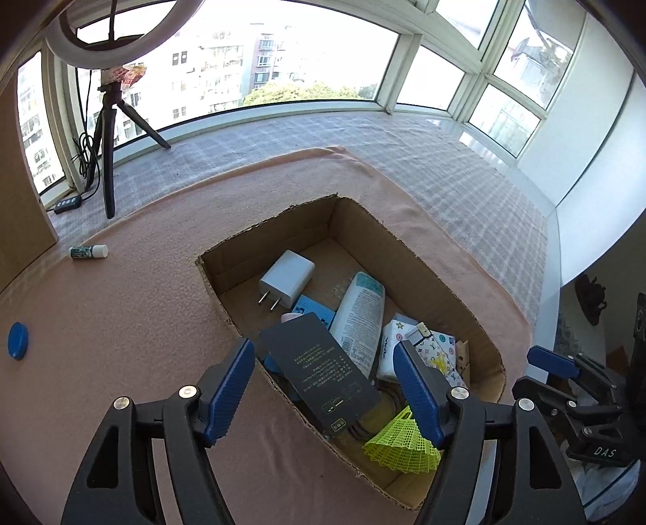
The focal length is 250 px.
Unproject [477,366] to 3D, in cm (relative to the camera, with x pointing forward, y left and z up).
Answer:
(21.3, -16.1, -9.5)

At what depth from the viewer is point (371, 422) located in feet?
0.625

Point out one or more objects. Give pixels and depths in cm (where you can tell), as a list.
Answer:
- white tube (361,319): 21.8 cm
- small white-capped bottle (89,251)
- white charger plug (287,279): 22.5 cm
- small black tripod (107,154)
- pink blanket (133,323): 19.2 cm
- yellow-green shuttlecock (404,444): 13.6 cm

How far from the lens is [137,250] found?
0.774 feet

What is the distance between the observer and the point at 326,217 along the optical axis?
0.272 meters

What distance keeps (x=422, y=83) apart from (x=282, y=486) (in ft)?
4.143

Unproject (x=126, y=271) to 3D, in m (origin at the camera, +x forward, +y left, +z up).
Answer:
(0.218, 0.226, 0.005)

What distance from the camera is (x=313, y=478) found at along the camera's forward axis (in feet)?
0.519

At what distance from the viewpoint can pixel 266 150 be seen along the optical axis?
1.332ft

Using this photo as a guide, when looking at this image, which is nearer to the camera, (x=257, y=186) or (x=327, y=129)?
(x=257, y=186)

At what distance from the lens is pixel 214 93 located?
38.6 centimetres

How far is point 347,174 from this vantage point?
15.79 inches

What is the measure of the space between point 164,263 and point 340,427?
242 mm

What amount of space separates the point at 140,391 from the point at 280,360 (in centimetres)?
14.1

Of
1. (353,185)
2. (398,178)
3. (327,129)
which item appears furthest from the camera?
(327,129)

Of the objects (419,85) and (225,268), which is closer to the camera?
(225,268)

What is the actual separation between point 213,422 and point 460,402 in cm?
7.9

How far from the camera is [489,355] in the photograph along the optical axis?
19.9 centimetres
